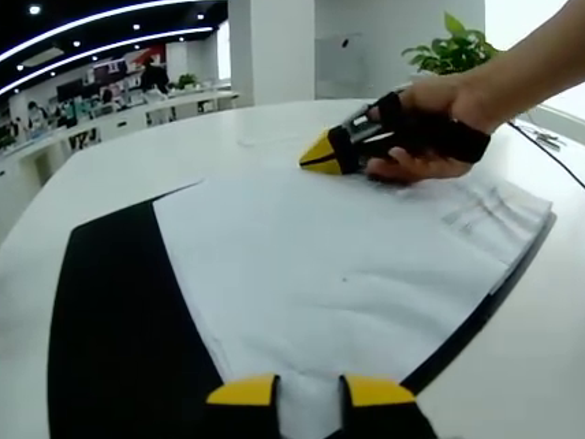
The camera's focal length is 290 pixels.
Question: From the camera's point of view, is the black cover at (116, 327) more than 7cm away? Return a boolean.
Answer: True

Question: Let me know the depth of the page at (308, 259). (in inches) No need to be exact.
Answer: 8in.

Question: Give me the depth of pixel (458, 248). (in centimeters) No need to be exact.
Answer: 19cm.

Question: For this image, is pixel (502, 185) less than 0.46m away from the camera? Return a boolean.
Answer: True

